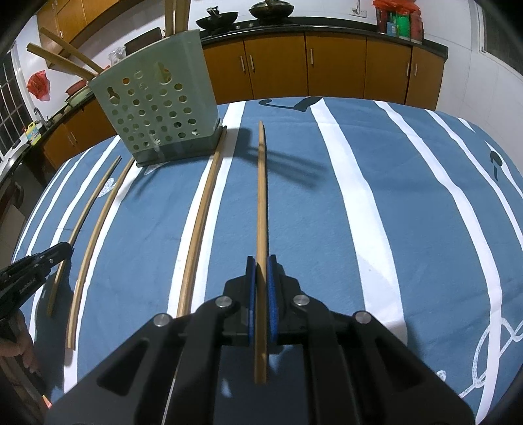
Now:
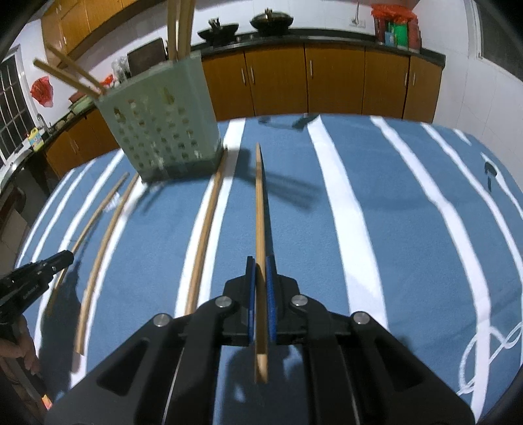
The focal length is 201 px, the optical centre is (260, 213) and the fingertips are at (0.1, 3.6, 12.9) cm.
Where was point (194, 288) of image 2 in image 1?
[189, 273]
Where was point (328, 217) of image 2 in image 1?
[336, 197]
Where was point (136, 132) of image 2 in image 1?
[130, 112]
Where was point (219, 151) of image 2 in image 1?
[218, 131]
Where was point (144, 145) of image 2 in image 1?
[139, 126]
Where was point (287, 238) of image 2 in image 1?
[292, 218]
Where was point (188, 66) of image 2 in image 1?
[185, 39]
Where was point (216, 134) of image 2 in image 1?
[215, 113]
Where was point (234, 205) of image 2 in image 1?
[234, 185]
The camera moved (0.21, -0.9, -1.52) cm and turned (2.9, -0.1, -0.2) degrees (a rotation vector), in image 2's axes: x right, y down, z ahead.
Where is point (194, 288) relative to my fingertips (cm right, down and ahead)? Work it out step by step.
In image 1: (189, 273)
Lens distortion: small
Corrected for the turn = (189, 273) rotated by (-2.9, 0.1, 0.2) degrees = (188, 284)
Shift in x = 188 − 194 = -6 px, too small to triangulate
Depth by eye ≈ 14.6 cm
Right of the camera ≈ -5.2 cm
Down from the camera ≈ 6.0 cm
Offset = (right, down, depth) − fingertips = (-5.2, 6.0, 14.6) − (0.1, 3.6, 12.9) = (-5.3, 2.4, 1.7) cm
Would the fingertips close on that exact spot? no
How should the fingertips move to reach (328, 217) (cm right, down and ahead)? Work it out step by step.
In image 1: (336, 197)
Lens distortion: too large to triangulate
Depth by eye ≈ 17.5 cm
Right of the camera ≈ 6.2 cm
Down from the camera ≈ 0.4 cm
Offset = (right, down, depth) − fingertips = (6.2, 0.4, 17.5) − (0.1, 3.6, 12.9) = (6.1, -3.2, 4.6) cm
Would the fingertips close on that exact spot? no
